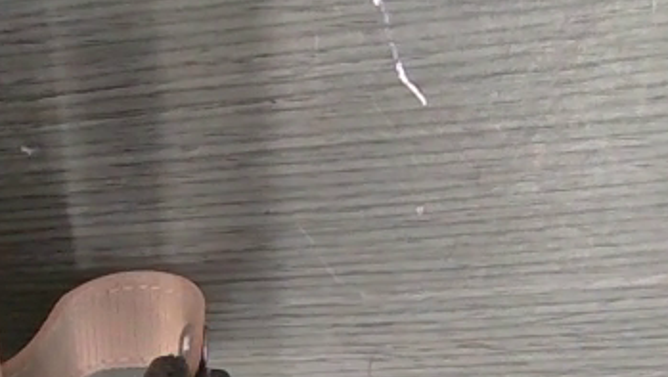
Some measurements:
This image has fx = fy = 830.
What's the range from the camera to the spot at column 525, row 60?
141 millimeters
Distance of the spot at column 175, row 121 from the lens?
142 millimeters
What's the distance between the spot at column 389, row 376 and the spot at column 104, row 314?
57 millimeters
